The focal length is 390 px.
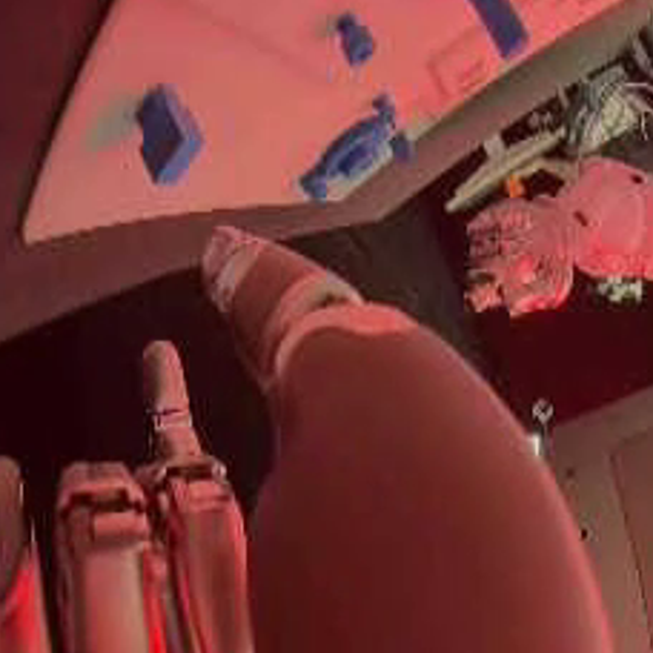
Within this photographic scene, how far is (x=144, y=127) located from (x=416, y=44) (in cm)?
17.5

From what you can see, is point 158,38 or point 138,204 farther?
point 138,204

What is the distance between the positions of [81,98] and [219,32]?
0.051 meters

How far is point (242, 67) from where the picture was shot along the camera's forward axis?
0.501 ft

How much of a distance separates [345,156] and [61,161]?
8.88 inches

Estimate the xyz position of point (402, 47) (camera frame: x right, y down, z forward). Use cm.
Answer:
(4.8, -13.6, 21.7)

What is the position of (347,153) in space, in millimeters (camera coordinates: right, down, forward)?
(19, -110, 303)

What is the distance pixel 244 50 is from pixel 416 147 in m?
0.380

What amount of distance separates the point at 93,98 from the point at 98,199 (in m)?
0.060

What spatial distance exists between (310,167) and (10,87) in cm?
25.1

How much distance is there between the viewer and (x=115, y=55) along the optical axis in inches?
4.06

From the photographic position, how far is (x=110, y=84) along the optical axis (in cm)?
11.1

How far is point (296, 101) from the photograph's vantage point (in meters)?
0.210

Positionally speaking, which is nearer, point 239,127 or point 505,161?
point 239,127

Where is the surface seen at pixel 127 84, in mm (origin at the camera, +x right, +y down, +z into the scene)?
(-66, -71, 117)

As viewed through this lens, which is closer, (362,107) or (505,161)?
(362,107)

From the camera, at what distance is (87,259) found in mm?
214

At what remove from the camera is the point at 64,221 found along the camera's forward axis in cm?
15.3

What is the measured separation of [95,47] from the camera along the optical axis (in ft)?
0.315

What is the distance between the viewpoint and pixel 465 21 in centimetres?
22.7

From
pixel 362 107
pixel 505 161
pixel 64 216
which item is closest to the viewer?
pixel 64 216

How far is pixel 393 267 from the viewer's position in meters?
1.766

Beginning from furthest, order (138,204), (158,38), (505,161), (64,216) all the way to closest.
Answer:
(505,161) > (138,204) > (64,216) > (158,38)
